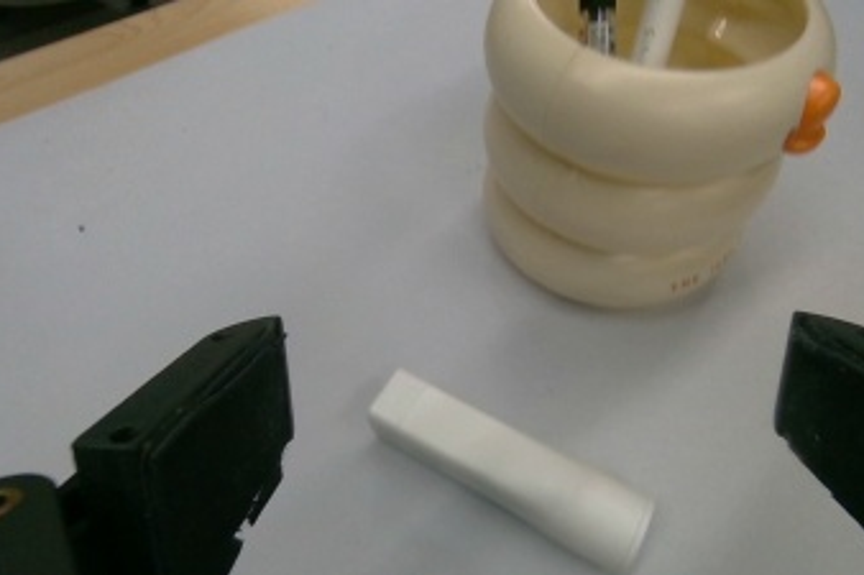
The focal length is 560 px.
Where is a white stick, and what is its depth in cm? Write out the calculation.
Position in the image: (509, 484)
Opposite edges: (378, 396), (642, 542)
Apparent span = √((642 − 378)² + (542 − 396)²) = 302 px
Real span ≈ 8.8 cm
Depth = focal length × real span / apparent span = 560 × 8.8 / 302 = 16.3 cm
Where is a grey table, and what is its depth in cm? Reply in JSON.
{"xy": [187, 203], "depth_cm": 24.7}
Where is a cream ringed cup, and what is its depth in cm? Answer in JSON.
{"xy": [650, 180], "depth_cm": 15.5}
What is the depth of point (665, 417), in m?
0.194
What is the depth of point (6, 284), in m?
0.223
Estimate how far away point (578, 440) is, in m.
0.190
